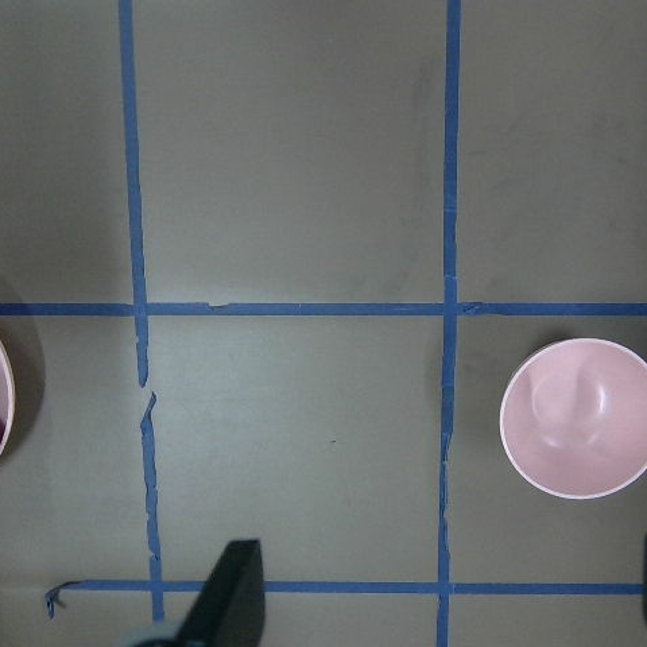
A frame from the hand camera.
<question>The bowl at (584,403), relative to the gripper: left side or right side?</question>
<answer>Hmm, right.</answer>
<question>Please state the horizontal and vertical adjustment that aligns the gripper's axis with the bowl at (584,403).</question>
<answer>Move 0.130 m to the right and 0.040 m down.</answer>
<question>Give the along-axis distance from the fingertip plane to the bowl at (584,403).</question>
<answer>Roughly 0.339 m ahead of the tips.</answer>
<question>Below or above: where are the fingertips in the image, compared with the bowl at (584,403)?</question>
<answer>The fingertips appear below the bowl at (584,403) in the image.</answer>
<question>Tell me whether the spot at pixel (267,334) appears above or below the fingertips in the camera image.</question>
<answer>In the camera image, the spot at pixel (267,334) is above the fingertips.</answer>
